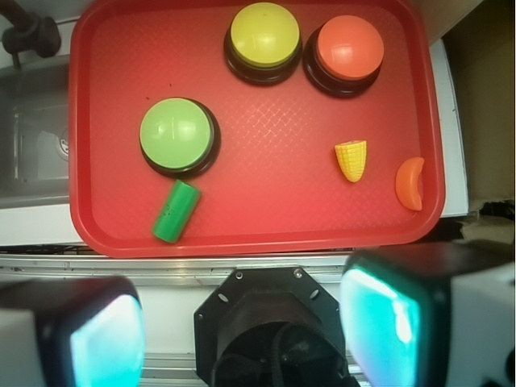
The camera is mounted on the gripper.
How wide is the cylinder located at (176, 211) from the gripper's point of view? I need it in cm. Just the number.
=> 2.9
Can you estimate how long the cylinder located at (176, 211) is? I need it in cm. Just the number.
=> 6.2
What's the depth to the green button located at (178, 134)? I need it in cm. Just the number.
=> 26.5
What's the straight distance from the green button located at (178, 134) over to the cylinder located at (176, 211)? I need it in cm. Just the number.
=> 7.8
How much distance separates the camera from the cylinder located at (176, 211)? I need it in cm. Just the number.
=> 26.9
